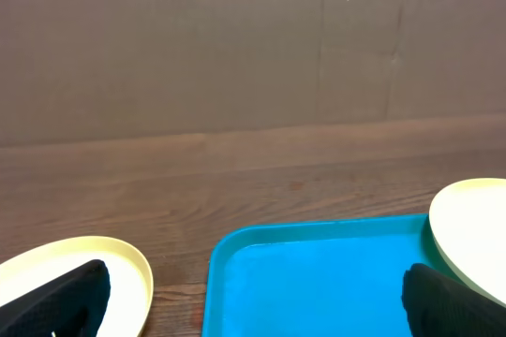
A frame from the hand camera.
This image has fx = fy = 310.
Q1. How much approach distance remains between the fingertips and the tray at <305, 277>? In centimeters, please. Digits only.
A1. 14.5

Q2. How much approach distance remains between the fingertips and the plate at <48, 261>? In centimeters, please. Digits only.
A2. 16.1

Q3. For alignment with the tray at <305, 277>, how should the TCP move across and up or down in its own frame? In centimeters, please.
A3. right 4.6, then down 14.9

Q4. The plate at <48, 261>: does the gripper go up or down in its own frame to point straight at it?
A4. down

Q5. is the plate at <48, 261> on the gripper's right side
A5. no

